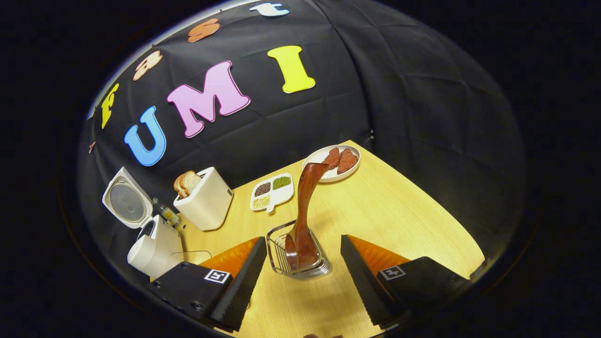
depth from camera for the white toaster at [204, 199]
40.2 centimetres

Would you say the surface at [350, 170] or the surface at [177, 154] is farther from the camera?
the surface at [177, 154]

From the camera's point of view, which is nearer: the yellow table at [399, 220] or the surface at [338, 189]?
the yellow table at [399, 220]

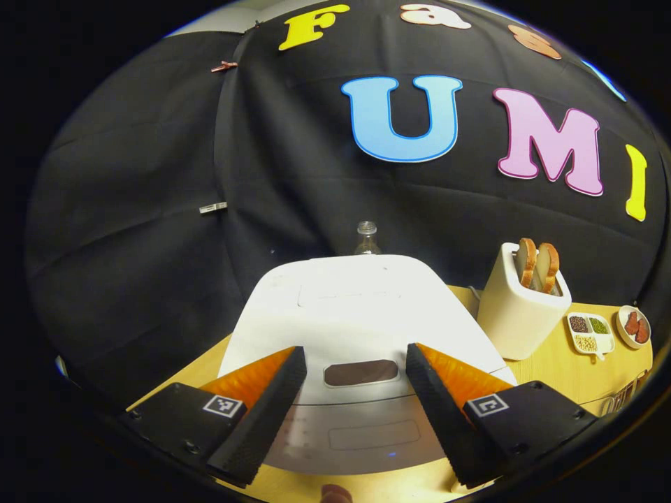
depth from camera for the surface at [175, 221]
60.7 centimetres

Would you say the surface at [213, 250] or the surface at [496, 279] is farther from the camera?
the surface at [213, 250]

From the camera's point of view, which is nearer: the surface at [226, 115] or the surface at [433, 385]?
the surface at [433, 385]

